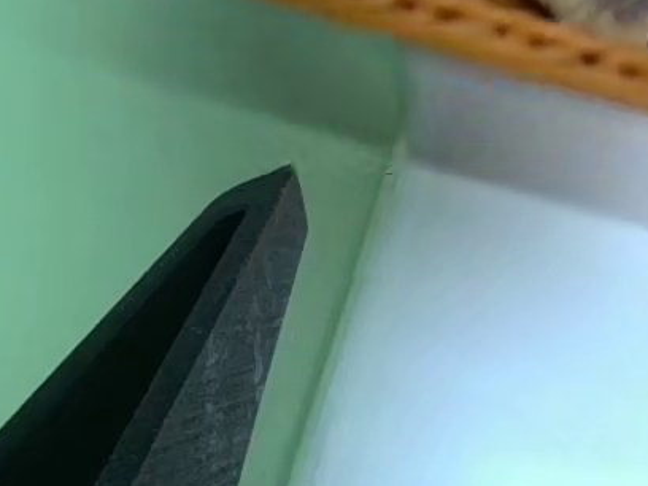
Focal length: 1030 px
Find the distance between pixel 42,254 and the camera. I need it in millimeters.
348 mm
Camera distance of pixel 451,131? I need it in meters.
0.352 m
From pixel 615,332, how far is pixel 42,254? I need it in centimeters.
18.0 cm
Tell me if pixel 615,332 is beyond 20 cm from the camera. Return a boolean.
true
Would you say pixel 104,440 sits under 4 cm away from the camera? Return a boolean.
false
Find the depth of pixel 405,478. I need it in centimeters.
32.6 cm
